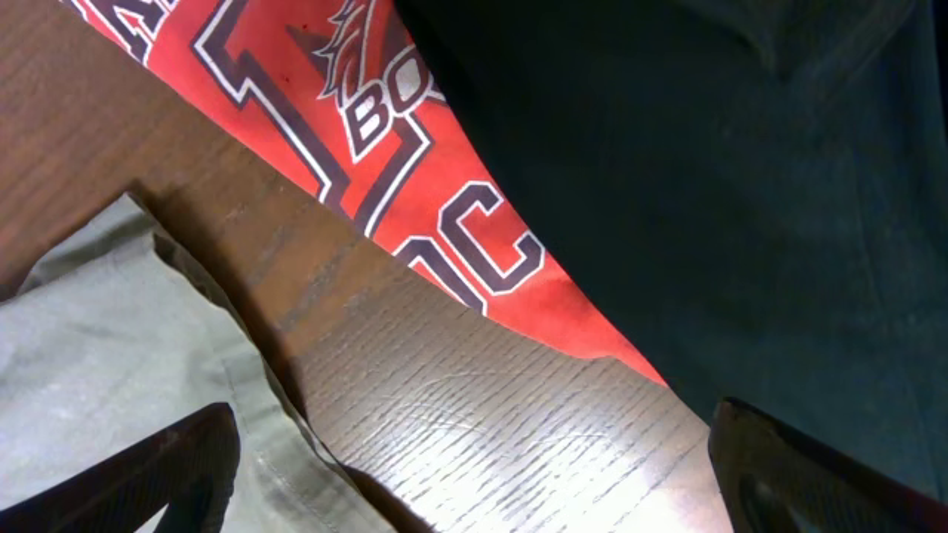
Counting only the direction the gripper points, the black garment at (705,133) is ahead of the jaw tips by 13.4 centimetres.
Going by the hand-eye camera, the hand must shift toward the black garment up.
Measured left/right from the fingertips, the black garment sits 9.8 centimetres to the right.
